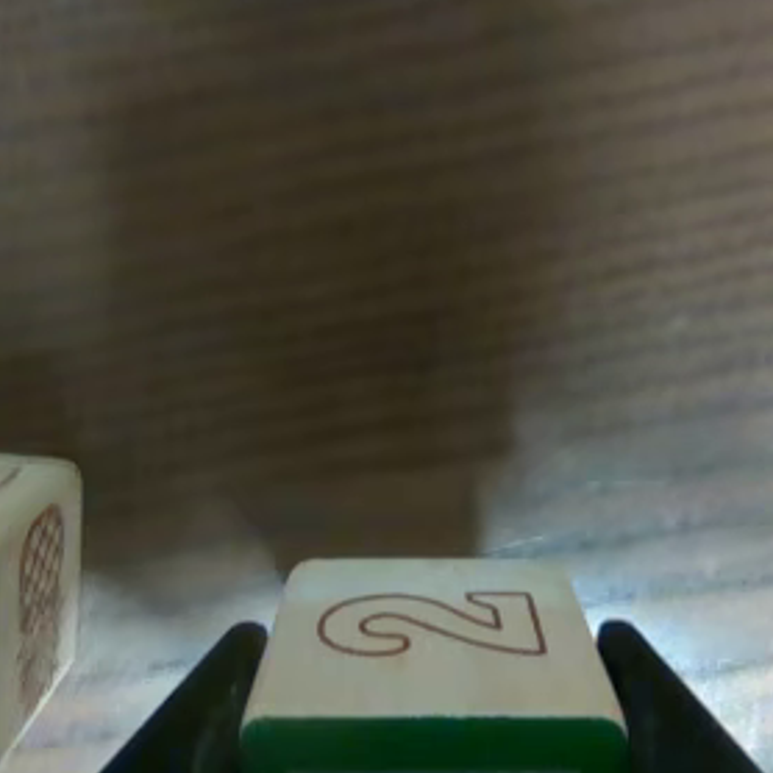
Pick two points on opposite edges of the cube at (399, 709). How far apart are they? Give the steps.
Real size ≈ 2.9 cm
Edges: (246, 709), (618, 709)
Size in the image = 618 - 246 = 372 px
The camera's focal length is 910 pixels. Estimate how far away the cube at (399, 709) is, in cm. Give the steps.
Depth = focal length · real size / size in the image = 910 · 2.9 / 372 = 7.1 cm
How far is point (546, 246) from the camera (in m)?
0.119
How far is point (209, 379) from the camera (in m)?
0.119
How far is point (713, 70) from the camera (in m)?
0.117
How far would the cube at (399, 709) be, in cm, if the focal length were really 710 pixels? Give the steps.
Depth = focal length · real size / size in the image = 710 · 2.9 / 372 = 5.5 cm
